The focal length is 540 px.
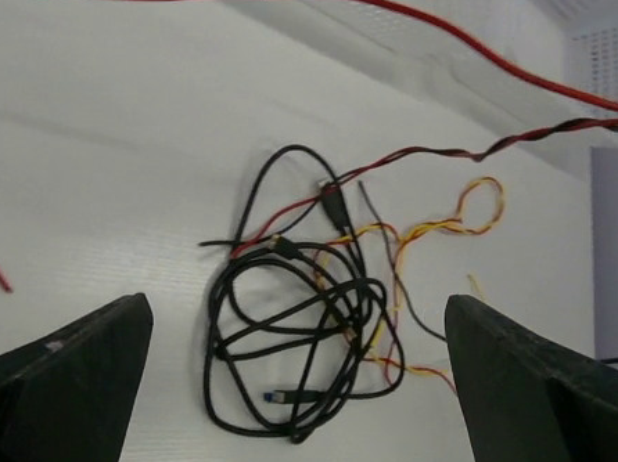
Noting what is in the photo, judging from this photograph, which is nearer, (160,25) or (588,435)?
(588,435)

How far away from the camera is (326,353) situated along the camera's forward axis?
470mm

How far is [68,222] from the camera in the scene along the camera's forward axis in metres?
0.35

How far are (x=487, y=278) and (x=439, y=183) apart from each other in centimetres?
13.5

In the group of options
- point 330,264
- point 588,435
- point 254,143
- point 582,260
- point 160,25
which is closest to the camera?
point 588,435

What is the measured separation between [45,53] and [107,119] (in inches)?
2.13

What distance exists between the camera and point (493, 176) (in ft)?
2.22

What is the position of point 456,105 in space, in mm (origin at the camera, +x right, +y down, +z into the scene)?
(174, -148, 639)

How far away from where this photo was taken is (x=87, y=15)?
36.8 centimetres

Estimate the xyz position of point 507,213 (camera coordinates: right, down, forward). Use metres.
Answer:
(0.254, -0.022, 0.688)

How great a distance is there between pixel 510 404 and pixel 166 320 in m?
0.32

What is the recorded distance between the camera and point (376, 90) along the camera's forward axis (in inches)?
21.64

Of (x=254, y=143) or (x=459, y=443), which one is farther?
(x=459, y=443)

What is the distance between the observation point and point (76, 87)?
35.9cm

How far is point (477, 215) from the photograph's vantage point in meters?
0.64

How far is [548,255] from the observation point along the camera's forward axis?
0.74 meters

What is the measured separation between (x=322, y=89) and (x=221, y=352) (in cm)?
25.5

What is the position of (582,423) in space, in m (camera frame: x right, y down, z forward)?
(0.037, 0.026, 0.072)

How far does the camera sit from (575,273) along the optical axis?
2.608 ft

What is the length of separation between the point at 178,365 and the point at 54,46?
0.749ft

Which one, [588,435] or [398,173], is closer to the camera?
[588,435]

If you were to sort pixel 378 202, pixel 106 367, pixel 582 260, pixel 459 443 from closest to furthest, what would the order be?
pixel 106 367
pixel 378 202
pixel 459 443
pixel 582 260

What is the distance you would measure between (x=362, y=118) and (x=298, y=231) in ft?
0.47
